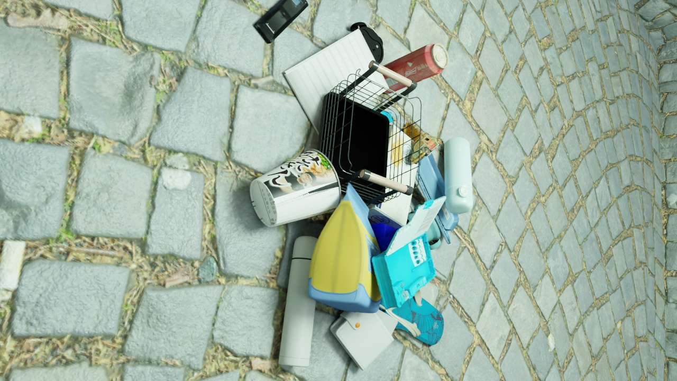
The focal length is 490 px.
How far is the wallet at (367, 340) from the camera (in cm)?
94.6
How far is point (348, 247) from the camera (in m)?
0.83
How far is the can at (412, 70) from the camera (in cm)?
108.6
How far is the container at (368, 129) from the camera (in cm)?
93.1
